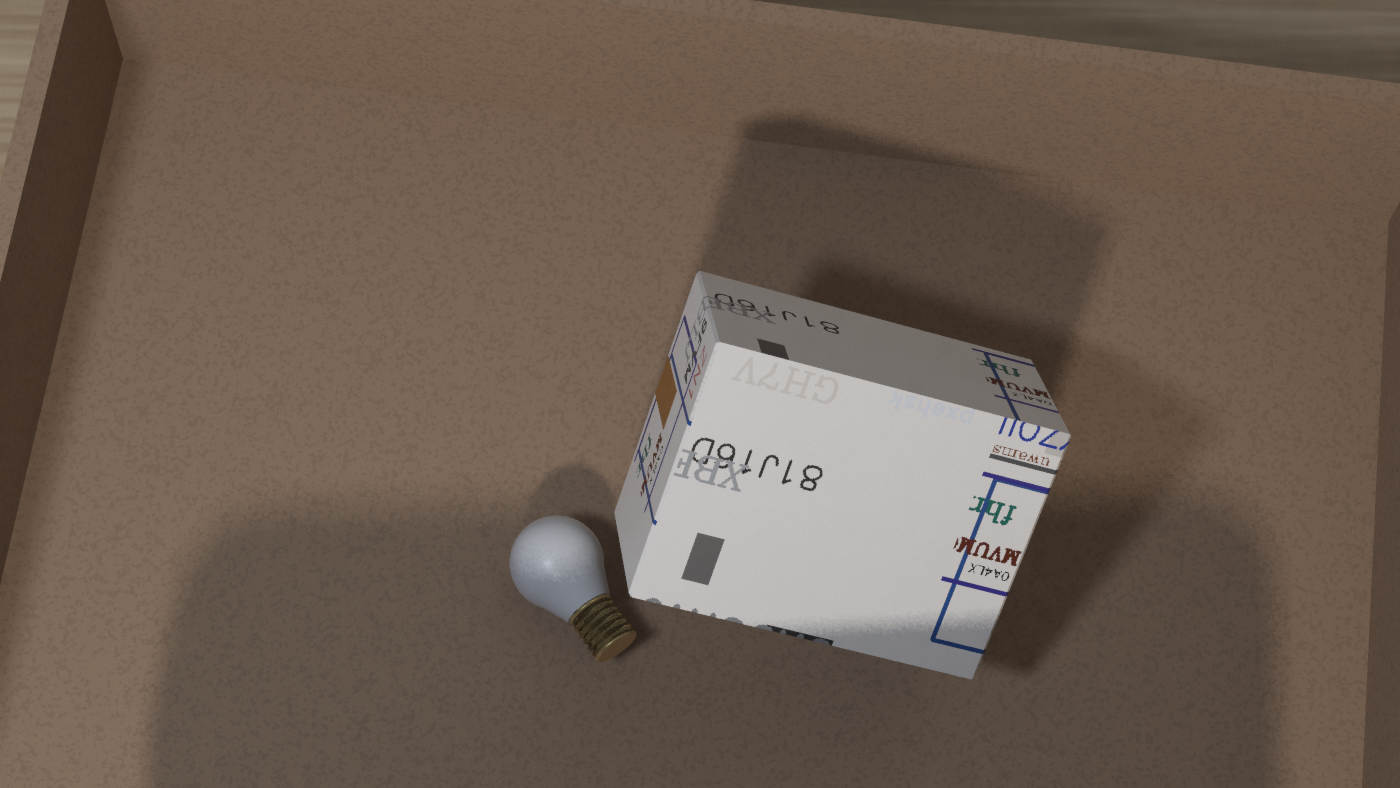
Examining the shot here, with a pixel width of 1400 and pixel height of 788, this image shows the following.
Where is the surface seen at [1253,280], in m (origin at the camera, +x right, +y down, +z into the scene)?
(0.165, -0.034, 0.894)

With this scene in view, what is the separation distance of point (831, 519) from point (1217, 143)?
0.590 ft

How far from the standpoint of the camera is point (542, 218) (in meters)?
0.895

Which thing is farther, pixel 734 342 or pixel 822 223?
pixel 822 223

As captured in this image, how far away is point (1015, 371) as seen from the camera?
813 millimetres

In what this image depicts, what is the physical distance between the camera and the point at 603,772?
2.725 ft

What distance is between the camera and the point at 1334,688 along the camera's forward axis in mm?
846

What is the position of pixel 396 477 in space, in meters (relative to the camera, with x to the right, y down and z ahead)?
(-0.087, 0.024, 0.862)

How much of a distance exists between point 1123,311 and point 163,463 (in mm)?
285

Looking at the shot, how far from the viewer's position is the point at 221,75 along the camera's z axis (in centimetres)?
91.0

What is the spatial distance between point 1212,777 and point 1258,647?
0.135 ft

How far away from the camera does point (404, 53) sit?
2.904 ft

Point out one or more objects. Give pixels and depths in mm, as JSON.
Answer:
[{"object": "box", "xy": [837, 477], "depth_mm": 779}]

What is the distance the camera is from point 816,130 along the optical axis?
35.27 inches

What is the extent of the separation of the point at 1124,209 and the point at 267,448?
0.265 meters

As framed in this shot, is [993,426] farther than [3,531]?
No

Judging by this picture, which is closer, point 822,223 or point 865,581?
point 865,581

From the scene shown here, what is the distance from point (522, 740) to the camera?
83.3 cm
